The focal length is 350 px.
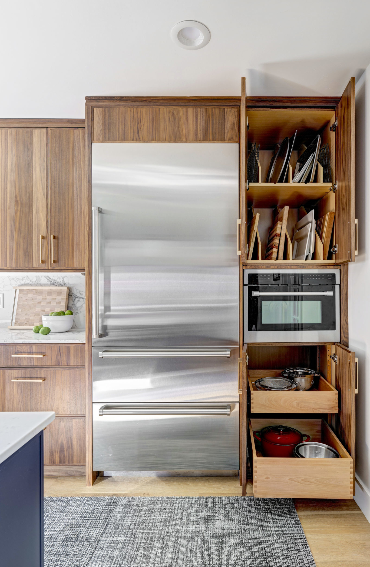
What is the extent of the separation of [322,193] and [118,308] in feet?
4.68

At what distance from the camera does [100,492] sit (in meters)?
2.01

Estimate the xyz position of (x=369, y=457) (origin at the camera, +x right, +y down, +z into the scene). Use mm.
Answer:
(960, 905, 1792)

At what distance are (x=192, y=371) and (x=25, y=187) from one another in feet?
5.33

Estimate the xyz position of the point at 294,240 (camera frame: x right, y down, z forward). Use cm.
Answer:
(76, -30, 239)

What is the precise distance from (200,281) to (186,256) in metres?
0.17

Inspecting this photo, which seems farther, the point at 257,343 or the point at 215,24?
the point at 257,343

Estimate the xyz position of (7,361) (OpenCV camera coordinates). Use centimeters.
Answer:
(-108, 48, 212)

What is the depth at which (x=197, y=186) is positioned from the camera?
2.02 meters

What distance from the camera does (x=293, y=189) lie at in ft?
6.68

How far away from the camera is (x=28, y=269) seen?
2.33 m

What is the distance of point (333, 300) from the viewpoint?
2068 mm

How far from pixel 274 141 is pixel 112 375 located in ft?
6.12

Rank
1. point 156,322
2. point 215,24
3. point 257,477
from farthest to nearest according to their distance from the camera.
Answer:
point 156,322 > point 257,477 > point 215,24

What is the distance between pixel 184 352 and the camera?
2008 millimetres

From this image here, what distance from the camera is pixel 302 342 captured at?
2078mm

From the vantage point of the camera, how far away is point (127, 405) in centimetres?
206

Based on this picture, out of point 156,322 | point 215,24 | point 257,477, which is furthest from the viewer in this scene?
point 156,322

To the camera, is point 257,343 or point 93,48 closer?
point 93,48

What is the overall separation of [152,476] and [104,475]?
0.31 meters

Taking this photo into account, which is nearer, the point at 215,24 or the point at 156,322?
the point at 215,24

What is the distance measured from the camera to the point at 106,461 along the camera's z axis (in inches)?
81.5

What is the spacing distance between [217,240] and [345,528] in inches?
63.5
